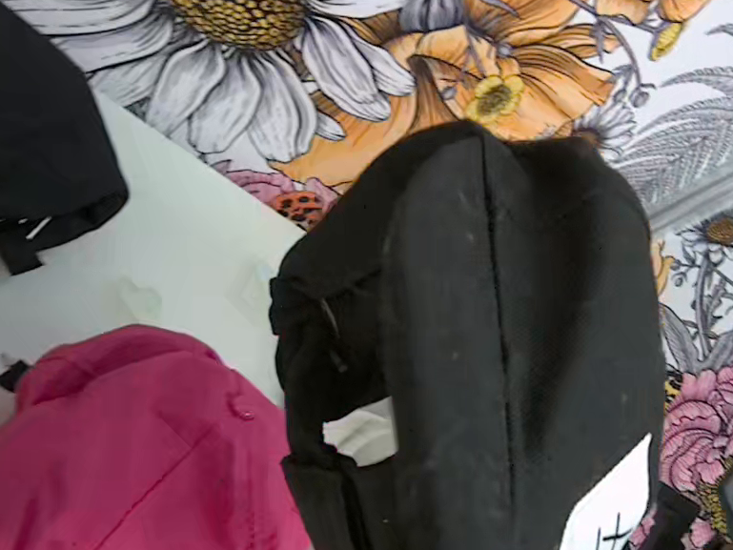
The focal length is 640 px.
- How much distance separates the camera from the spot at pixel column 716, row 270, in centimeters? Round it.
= 81
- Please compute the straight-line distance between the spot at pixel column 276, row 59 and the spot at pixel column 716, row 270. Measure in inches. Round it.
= 24
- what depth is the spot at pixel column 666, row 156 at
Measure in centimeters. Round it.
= 79
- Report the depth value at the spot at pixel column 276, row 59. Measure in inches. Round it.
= 23
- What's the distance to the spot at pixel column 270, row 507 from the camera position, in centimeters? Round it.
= 35
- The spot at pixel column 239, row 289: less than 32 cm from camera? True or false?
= false
